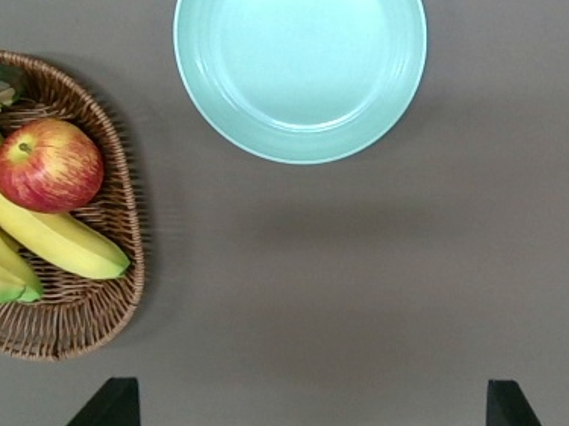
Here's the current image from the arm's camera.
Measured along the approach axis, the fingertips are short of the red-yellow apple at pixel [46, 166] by 285 millimetres.
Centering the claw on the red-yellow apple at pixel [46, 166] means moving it 223 millimetres left and 41 millimetres up.
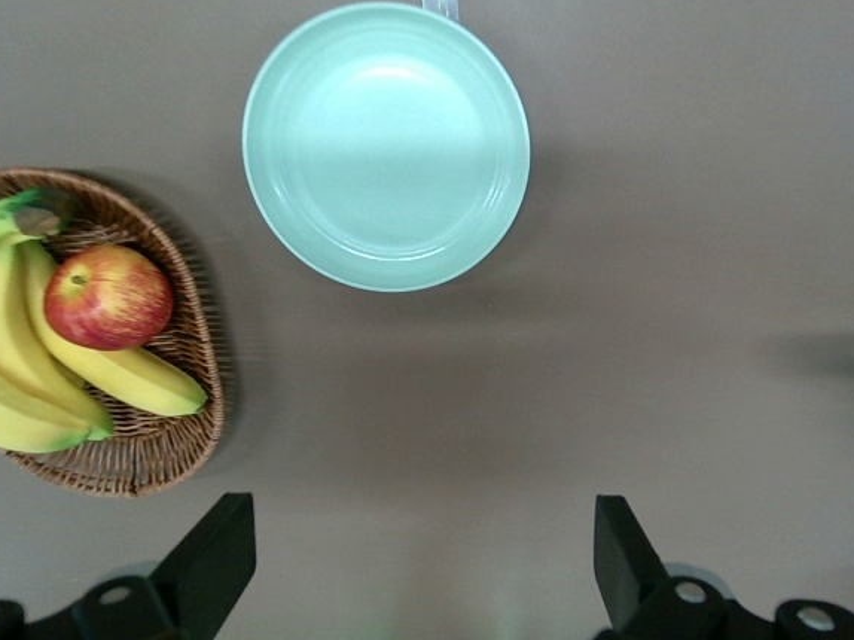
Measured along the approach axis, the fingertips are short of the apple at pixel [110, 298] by 226 millimetres.
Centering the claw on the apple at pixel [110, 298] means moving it 228 millimetres left and 36 millimetres up.
